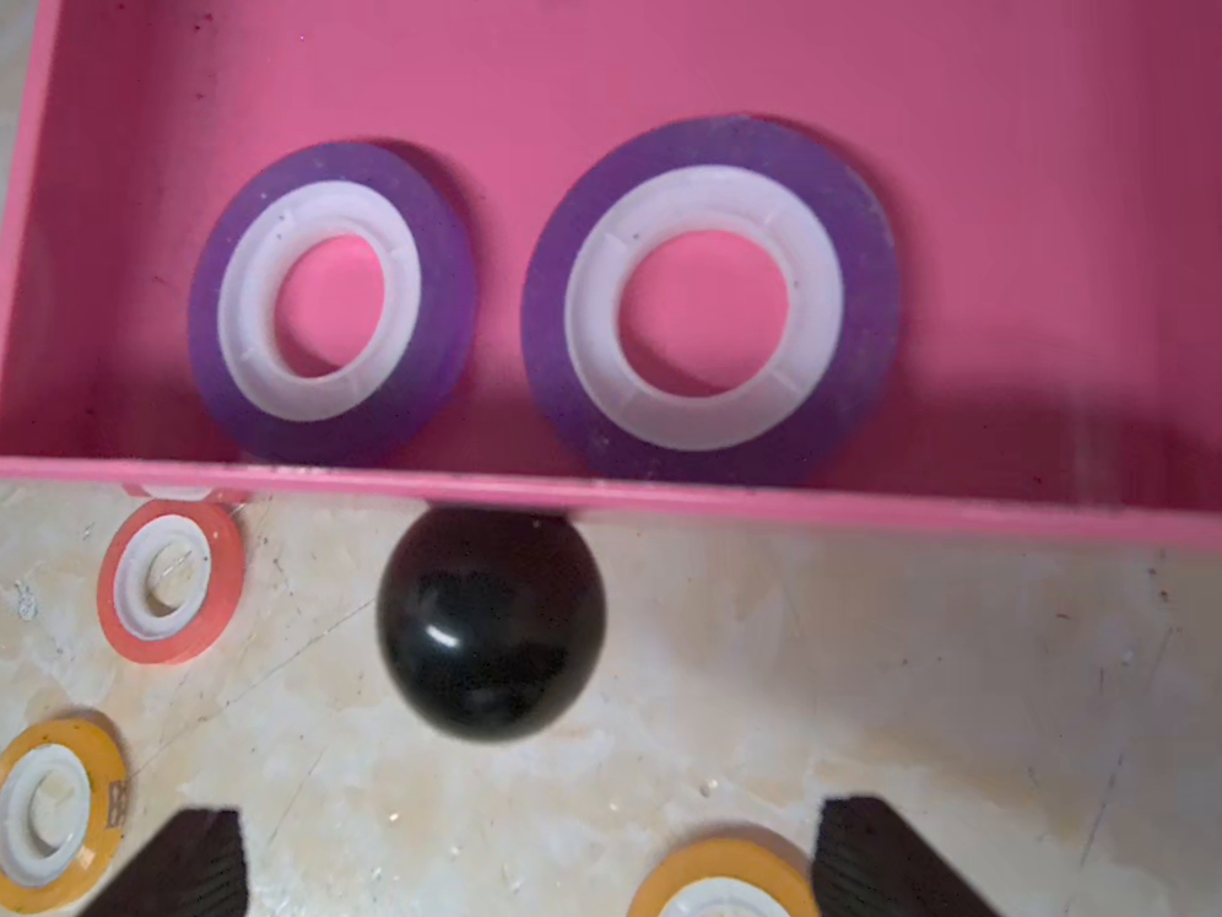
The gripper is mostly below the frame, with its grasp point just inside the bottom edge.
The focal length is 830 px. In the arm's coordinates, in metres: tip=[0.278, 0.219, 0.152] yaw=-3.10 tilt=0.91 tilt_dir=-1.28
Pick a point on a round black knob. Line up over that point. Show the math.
Round black knob: pixel (490, 587)
Where the gripper would land: (682, 822)
Offset right in the picture ≈ -0.004 m
Offset up in the picture ≈ 0.030 m
Picture right, in the arm's axes = (cos(yaw), sin(yaw)) = (cos(-3.10), sin(-3.10)) = (-0.999, -0.042)
Picture up, in the arm's axes = (-sin(yaw), cos(yaw)) = (0.042, -0.999)
Move = offset right · picture right + offset up · picture up = -0.004 · (-0.999, -0.042) + 0.030 · (0.042, -0.999) = (0.005, -0.030) m
Goal = tip + move = (0.278, 0.219) + (0.005, -0.030) = (0.283, 0.189) m
Distance to move = √(0.005² + (-0.030)²) = 0.030 m
Lined up before moving (within 0.02 m)? 0.030 ≥ 0.02, so no
